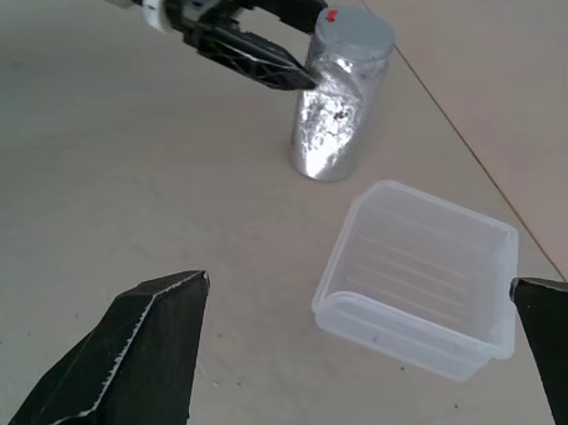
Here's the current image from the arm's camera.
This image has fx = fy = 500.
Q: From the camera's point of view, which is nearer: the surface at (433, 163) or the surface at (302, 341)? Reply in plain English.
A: Between the surface at (433, 163) and the surface at (302, 341), the one that comes first in depth is the surface at (302, 341).
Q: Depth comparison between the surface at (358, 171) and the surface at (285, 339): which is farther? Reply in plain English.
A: In this photo, of the surface at (358, 171) and the surface at (285, 339), the more distant one is the surface at (358, 171).
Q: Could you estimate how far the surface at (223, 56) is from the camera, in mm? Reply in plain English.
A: As far as I can tell, the surface at (223, 56) is 318 mm from the camera.
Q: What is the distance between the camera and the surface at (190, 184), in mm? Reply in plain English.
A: The surface at (190, 184) has a depth from the camera of 350 mm.
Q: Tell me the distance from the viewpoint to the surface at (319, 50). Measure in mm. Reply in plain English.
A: The z-distance from the camera to the surface at (319, 50) is 312 mm.
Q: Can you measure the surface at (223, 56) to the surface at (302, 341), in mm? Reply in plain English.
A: Measured point to point, the surface at (223, 56) and the surface at (302, 341) are 182 mm apart.
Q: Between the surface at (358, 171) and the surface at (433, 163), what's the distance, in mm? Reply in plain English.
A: A string stretched from the surface at (358, 171) to the surface at (433, 163) would measure 75 mm.
